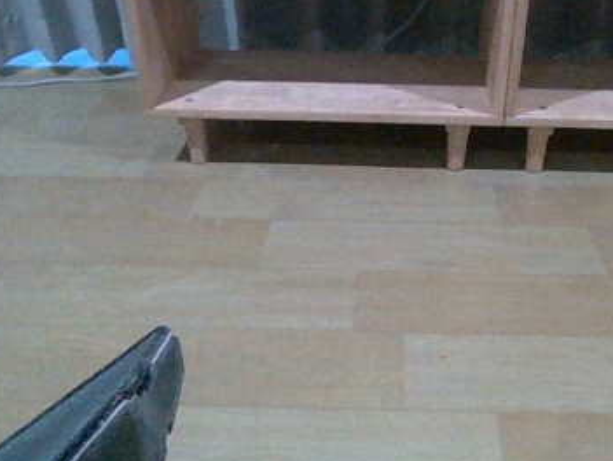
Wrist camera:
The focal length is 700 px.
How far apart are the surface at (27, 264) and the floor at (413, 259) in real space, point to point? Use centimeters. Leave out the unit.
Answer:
54.8
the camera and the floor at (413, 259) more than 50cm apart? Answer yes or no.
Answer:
yes
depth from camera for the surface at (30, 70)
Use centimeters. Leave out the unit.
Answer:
168.2
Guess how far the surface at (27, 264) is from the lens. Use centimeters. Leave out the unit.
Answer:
104.1
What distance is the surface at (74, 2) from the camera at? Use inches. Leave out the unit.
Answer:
62.4
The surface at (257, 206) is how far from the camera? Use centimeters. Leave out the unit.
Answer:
113.7
